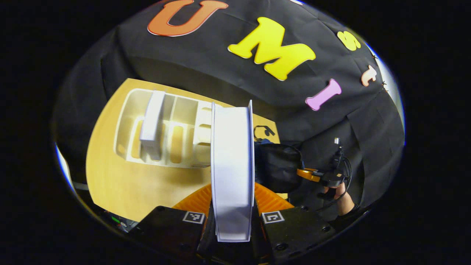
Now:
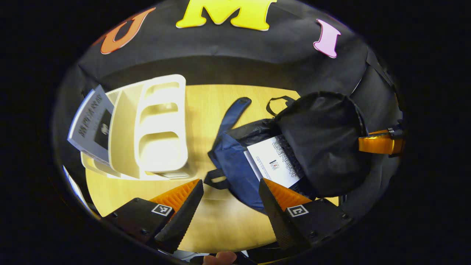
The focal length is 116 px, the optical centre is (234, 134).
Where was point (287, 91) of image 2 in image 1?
[269, 121]
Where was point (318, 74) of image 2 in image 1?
[296, 117]
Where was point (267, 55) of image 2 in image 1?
[269, 98]
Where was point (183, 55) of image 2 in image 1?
[217, 77]
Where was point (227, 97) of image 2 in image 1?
hidden
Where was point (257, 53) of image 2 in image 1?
[264, 95]
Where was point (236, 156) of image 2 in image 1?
hidden
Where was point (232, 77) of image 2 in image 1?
[238, 103]
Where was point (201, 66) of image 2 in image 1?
[224, 89]
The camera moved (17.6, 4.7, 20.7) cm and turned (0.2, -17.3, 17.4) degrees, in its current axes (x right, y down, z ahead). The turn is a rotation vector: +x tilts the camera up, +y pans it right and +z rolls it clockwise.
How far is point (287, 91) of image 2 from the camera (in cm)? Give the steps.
Same point in image 1: (269, 121)
Lens distortion: too large to triangulate
Depth by eye ≈ 58.6 cm
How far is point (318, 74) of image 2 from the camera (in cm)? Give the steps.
Same point in image 1: (296, 117)
Lens distortion: too large to triangulate
Depth by eye ≈ 42.2 cm
